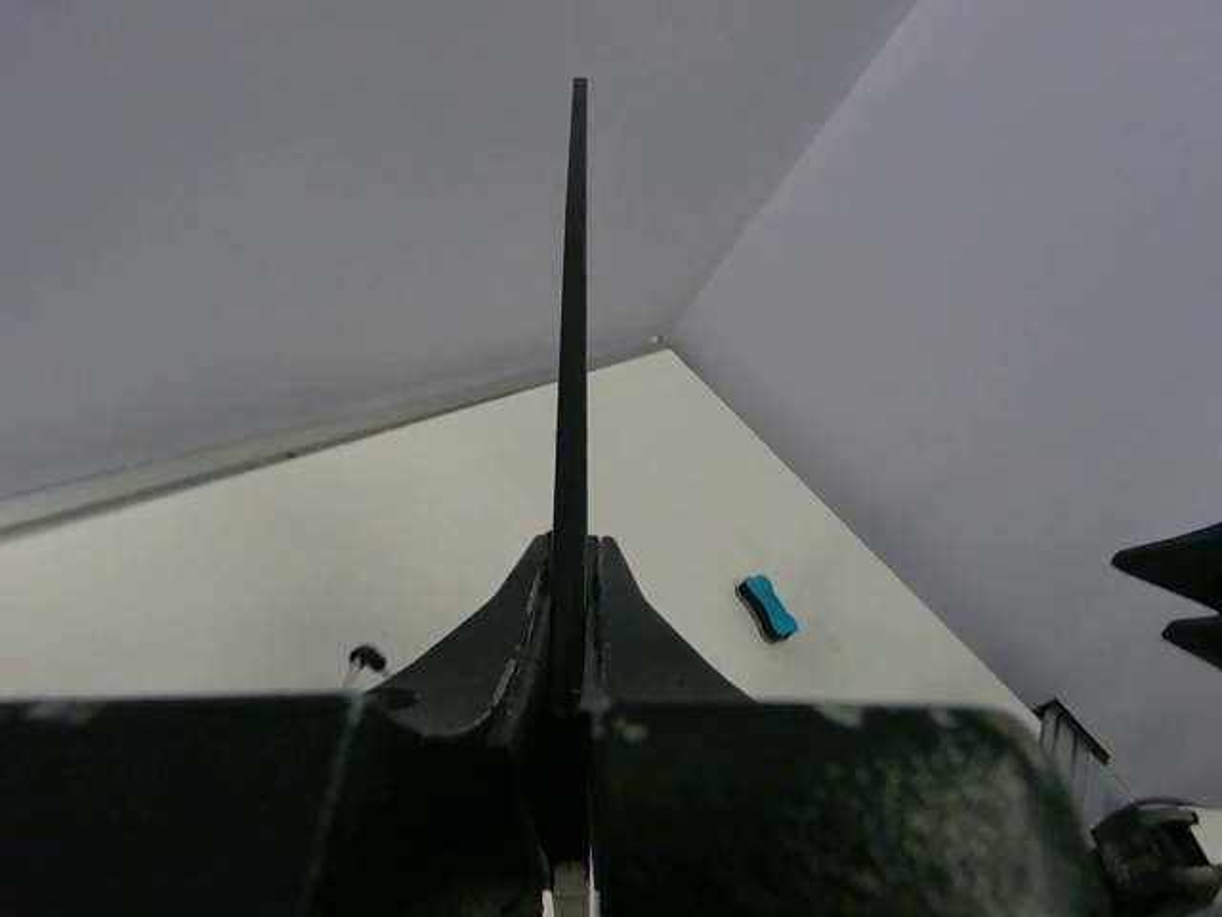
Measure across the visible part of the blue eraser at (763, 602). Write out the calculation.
Actual span ≈ 7.3 cm
Edge pixels: (748, 578), (786, 639)
Span in the image = √((786 − 748)² + (639 − 578)²) = 72 px
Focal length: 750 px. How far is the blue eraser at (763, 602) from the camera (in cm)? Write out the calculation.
Depth = focal length × actual span / span in the image = 750 × 7.3 / 72 = 76.0 cm
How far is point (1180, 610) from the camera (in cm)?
87.4
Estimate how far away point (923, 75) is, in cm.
87.6
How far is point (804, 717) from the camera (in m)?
0.034
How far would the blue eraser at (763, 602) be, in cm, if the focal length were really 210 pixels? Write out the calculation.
Depth = focal length × actual span / span in the image = 210 × 7.3 / 72 = 21.3 cm
